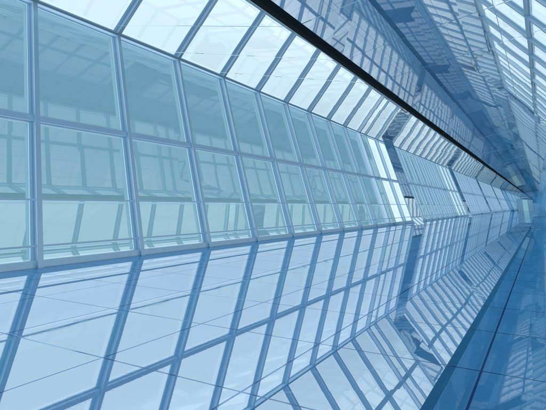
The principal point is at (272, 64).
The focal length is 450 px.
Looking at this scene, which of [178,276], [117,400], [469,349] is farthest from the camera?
[178,276]

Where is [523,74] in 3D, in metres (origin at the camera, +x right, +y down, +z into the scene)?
(6.43, 0.26, 11.57)

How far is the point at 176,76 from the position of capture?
1156 centimetres

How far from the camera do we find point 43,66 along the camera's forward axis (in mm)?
57020

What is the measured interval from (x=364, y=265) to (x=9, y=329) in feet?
16.8

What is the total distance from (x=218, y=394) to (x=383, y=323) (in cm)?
183

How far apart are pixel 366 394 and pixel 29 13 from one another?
8276mm

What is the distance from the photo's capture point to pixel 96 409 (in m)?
2.06

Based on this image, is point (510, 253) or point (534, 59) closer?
point (510, 253)

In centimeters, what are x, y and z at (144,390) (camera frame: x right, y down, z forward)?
(-65, 164, 227)

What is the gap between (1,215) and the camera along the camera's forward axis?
52543mm

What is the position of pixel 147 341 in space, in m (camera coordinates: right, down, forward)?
(-0.85, 1.88, 3.07)

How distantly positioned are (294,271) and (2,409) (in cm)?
475

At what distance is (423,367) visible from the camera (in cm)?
263

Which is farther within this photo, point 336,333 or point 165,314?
point 165,314

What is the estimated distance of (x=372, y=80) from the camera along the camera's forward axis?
10.6 metres

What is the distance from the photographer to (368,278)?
5807 millimetres

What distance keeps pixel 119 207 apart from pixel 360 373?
51.2 metres

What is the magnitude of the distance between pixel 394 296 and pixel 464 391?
2532 millimetres

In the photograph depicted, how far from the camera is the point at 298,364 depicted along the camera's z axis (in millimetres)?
2655

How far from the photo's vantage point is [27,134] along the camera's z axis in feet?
181

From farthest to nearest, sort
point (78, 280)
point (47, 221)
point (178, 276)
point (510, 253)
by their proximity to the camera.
1. point (47, 221)
2. point (510, 253)
3. point (178, 276)
4. point (78, 280)

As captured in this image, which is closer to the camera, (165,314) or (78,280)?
(165,314)
